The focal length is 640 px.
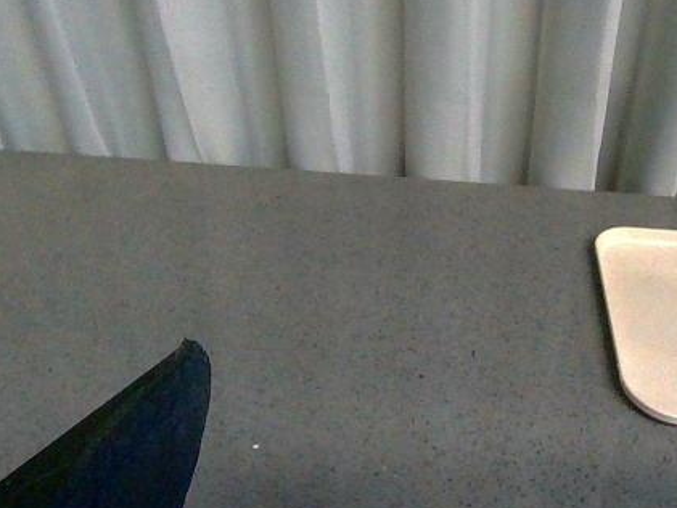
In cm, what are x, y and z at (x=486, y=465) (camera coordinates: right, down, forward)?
(8.6, 12.3, 37.1)

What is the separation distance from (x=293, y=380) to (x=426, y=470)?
11.4 centimetres

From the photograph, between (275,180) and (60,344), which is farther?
(275,180)

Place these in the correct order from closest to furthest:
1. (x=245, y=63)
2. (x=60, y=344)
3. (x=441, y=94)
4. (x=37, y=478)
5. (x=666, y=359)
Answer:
(x=37, y=478) < (x=666, y=359) < (x=60, y=344) < (x=441, y=94) < (x=245, y=63)

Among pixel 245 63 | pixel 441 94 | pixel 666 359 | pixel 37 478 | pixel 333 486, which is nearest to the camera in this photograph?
pixel 37 478

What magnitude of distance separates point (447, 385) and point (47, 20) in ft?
1.748

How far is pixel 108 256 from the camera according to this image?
0.586 m

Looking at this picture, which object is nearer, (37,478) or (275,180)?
(37,478)

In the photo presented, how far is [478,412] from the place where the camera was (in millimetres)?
406

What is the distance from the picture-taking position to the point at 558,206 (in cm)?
64.1

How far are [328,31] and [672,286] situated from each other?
38.8 centimetres

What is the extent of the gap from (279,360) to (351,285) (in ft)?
0.337

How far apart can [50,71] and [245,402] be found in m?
0.472

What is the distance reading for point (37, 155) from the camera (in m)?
0.792

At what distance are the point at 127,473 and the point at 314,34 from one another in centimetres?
57.7

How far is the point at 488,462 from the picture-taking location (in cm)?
37.3

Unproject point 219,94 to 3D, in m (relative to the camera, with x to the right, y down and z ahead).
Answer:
(-0.125, -0.170, 0.693)

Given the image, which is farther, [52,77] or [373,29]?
[52,77]

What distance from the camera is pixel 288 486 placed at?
0.368 meters

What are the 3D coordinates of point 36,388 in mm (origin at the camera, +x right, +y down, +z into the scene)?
(-197, 88, 446)

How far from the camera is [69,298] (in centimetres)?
53.3

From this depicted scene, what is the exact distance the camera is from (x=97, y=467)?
0.075m

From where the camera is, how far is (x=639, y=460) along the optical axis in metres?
0.366
